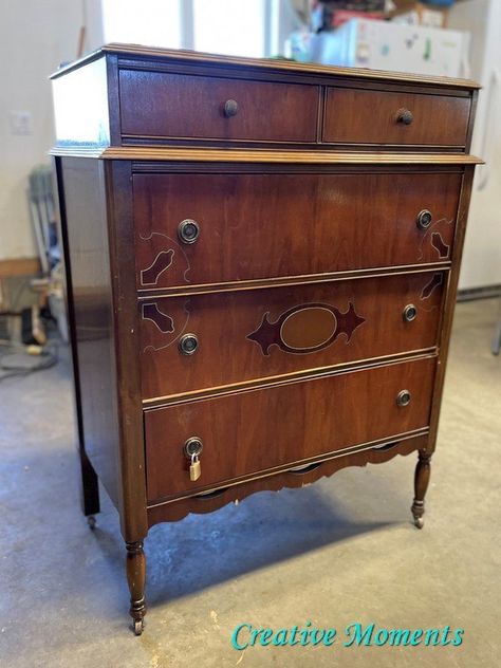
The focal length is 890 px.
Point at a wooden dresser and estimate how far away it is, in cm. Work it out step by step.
Location: (252, 273)
Endpoints: (137, 632), (307, 66)
Span in pixels = √((307 − 137)² + (632 − 66)²) = 591 px
Actual span ≈ 122.0 cm
Depth = focal length × actual span ÷ span in pixels = 890 × 122.0 ÷ 591 = 183.7 cm
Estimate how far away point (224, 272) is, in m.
1.759
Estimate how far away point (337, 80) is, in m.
1.763
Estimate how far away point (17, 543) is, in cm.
214.9
